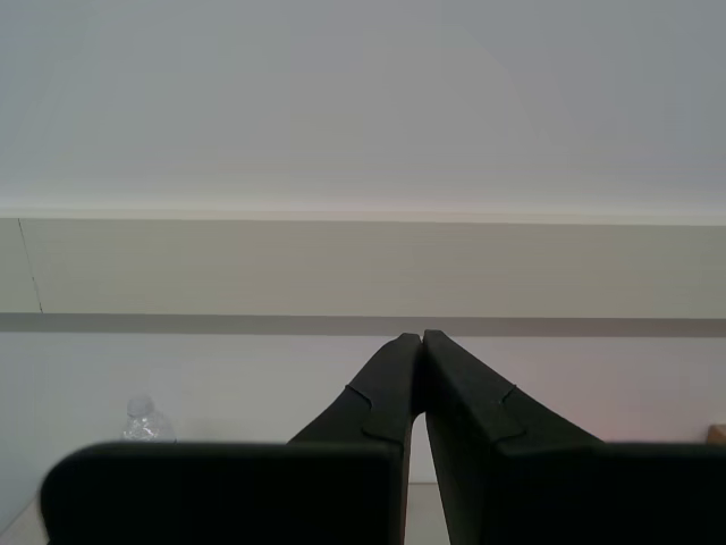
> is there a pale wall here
yes
